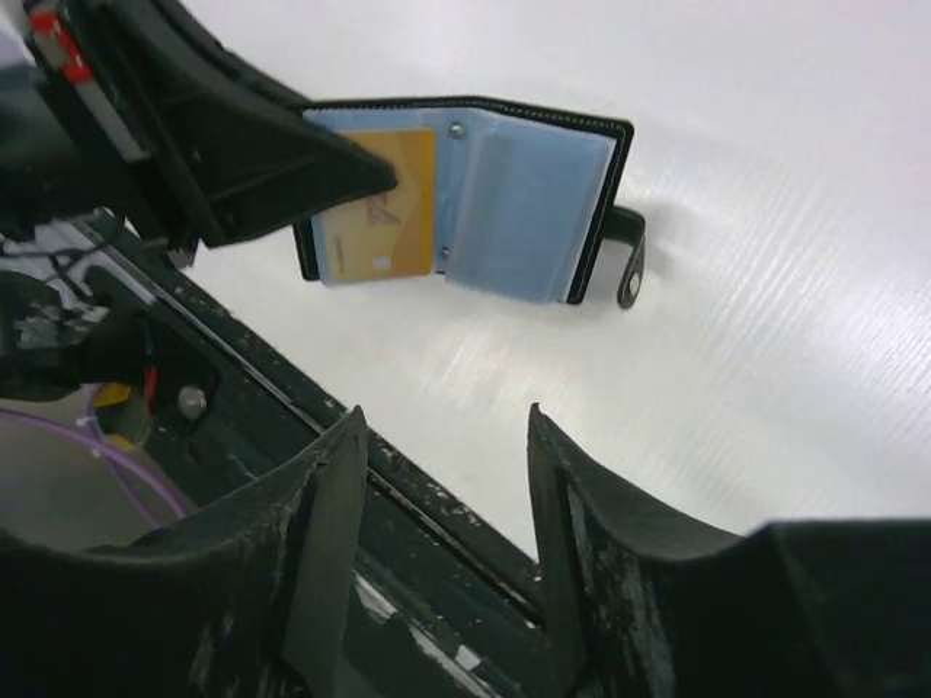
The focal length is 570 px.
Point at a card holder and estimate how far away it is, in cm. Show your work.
Location: (528, 175)
Edge pixels: (443, 273), (473, 98)
Size in the image = √((473 - 443)² + (273 - 98)²) = 178 px
Physical size ≈ 8.6 cm
Distance from the camera = focal length × physical size / size in the image = 570 × 8.6 / 178 = 27.5 cm
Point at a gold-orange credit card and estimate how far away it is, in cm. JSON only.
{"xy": [376, 236], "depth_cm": 27.7}
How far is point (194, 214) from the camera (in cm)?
23.1
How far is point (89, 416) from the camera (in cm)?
54.8
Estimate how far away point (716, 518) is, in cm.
31.6
